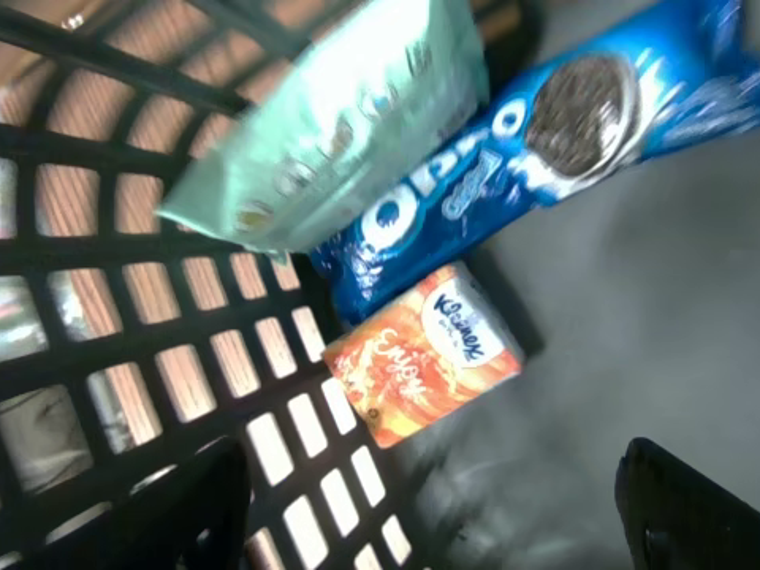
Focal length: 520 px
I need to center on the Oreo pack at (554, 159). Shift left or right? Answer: Right.
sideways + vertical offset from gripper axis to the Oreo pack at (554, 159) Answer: Right: 47 millimetres, up: 31 millimetres.
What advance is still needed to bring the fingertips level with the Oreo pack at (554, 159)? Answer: 121 millimetres.
